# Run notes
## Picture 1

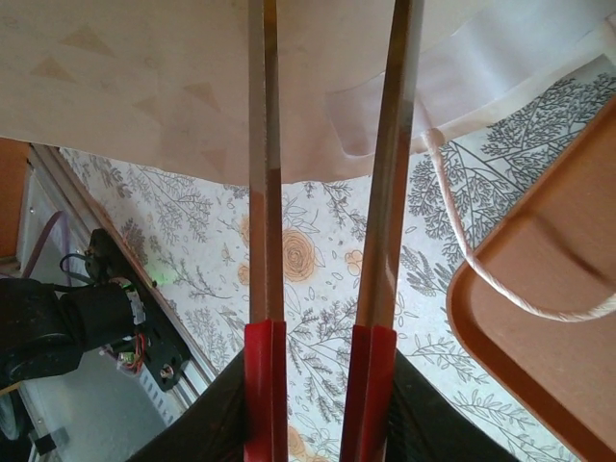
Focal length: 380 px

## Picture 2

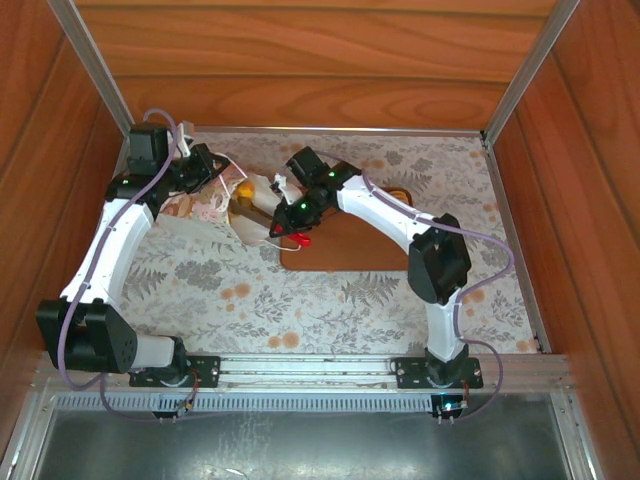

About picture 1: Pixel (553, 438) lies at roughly 19.0 centimetres from the camera.
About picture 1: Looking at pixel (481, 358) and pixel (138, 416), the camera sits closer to pixel (481, 358).
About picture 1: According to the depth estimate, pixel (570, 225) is 16.9 centimetres from the camera.
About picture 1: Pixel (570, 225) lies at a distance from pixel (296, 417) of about 23.9 centimetres.
